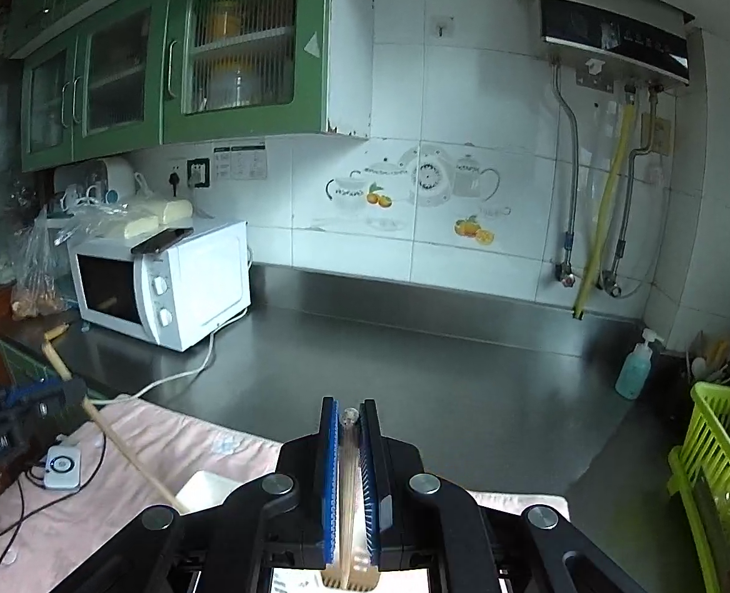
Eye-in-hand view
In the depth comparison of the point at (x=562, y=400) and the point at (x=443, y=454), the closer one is the point at (x=443, y=454).
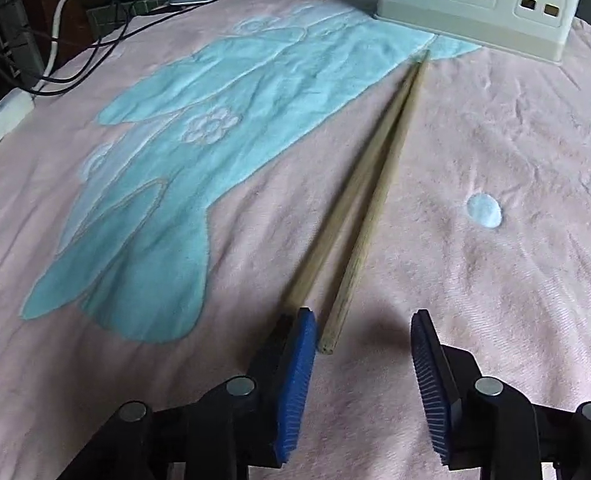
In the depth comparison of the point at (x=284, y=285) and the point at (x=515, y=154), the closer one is the point at (x=284, y=285).
